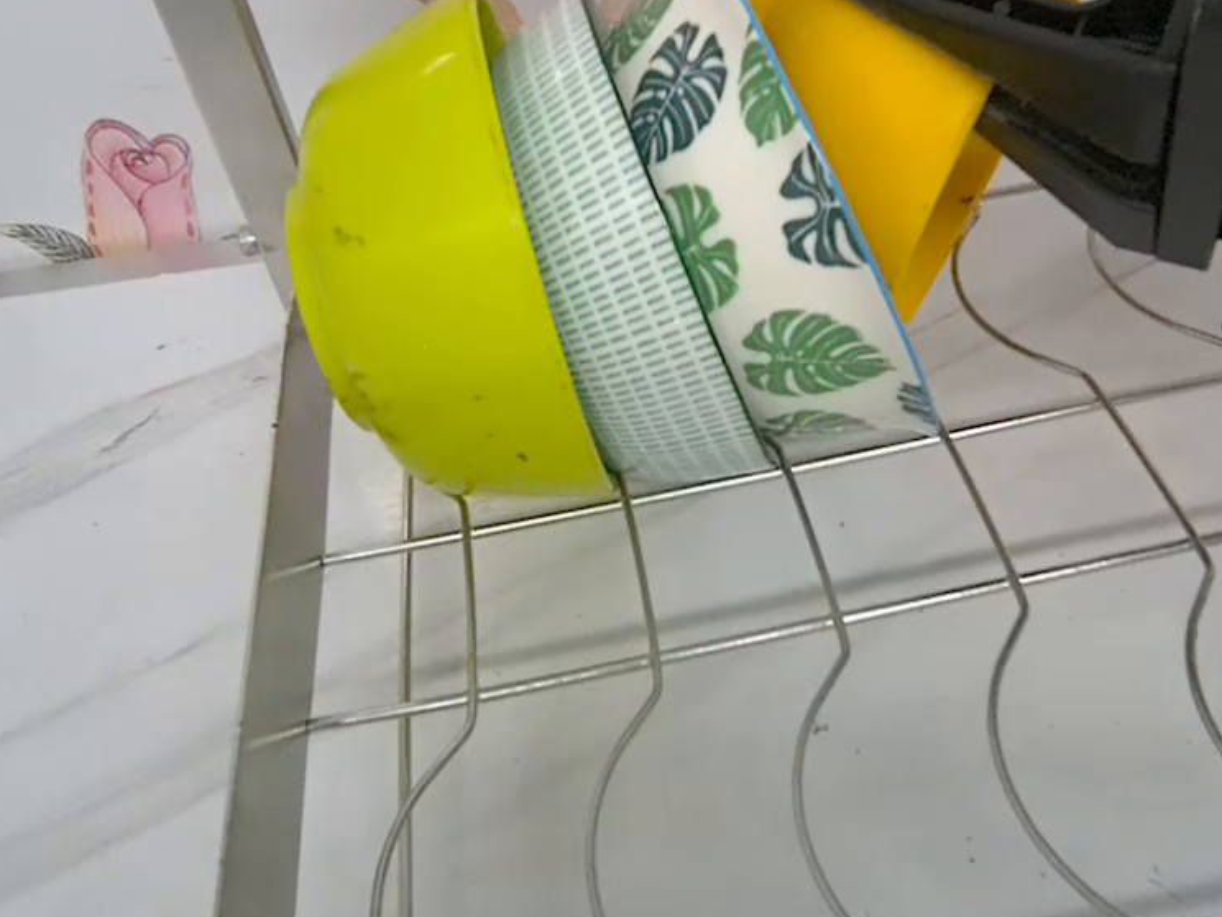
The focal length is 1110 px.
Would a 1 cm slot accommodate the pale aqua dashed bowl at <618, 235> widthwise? nope
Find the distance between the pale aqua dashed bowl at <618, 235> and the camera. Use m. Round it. 0.21 m
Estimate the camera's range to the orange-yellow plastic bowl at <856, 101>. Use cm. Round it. 22 cm
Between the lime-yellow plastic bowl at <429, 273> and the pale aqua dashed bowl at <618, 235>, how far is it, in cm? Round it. 4 cm
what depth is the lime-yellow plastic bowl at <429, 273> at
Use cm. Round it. 21 cm
